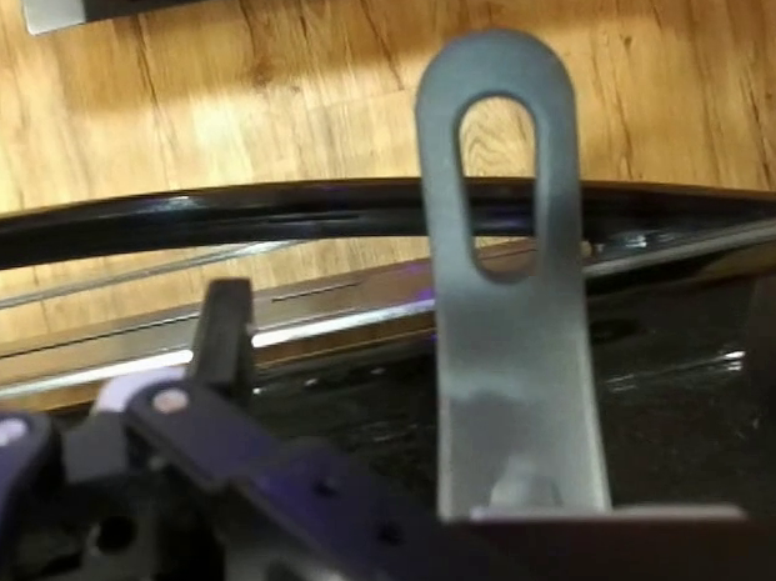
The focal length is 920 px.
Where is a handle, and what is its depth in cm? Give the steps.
Location: (516, 376)
Endpoints: (434, 279), (583, 270)
Span in pixels = √((583 − 434)² + (279 − 270)²) = 149 px
Actual span ≈ 2.7 cm
Distance = focal length × actual span / span in pixels = 920 × 2.7 / 149 = 16.7 cm
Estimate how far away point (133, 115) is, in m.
1.201
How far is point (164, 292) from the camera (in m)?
1.153
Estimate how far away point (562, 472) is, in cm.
17.2
